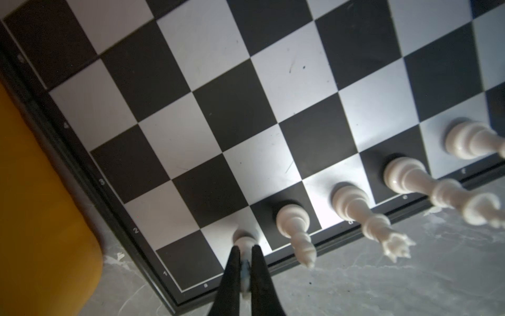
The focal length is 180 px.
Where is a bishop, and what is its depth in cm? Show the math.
Position in the image: (292, 221)
Endpoints: (284, 205), (314, 265)
Span in pixels = sqrt((314 - 284)**2 + (265 - 205)**2) = 67 px
Physical span ~ 3.4 cm
Distance = focal length * physical span / span in pixels = 180 * 3.4 / 67 = 9.1 cm
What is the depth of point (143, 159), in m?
0.105
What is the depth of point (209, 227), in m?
0.114
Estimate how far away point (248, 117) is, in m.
0.099
